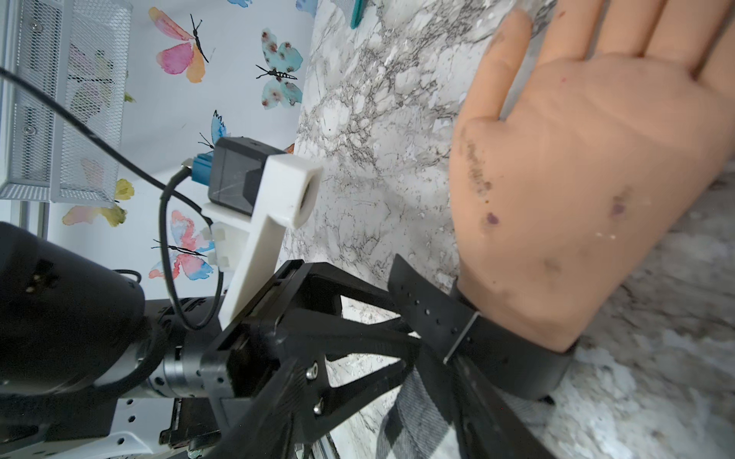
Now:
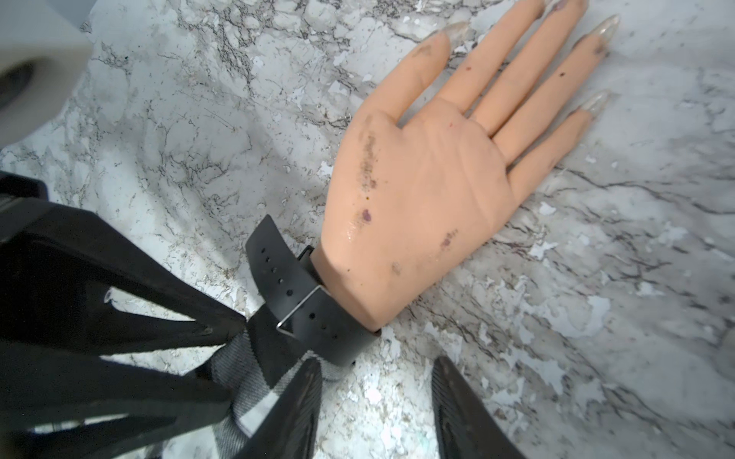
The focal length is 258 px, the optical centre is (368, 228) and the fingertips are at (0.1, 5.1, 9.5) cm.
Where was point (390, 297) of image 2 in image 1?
[560, 301]
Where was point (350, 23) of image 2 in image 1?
[431, 67]
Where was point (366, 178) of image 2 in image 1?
[478, 183]
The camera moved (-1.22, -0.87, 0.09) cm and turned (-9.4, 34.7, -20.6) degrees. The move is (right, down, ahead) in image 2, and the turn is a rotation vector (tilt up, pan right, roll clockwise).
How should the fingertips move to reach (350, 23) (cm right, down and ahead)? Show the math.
Same point in image 1: (431, 67)
Lens distortion: small, but non-square pixels can throw off triangulation
Depth by eye ~ 20.1 cm
Right of the camera ~ -1.5 cm
Down from the camera ~ -14.9 cm
From the fingertips = (right, down, depth) - fingertips = (-1.5, -14.9, 20.1) - (0.1, 5.1, 9.5) = (-1.6, -20.0, 10.6) cm
Between the fingers? no
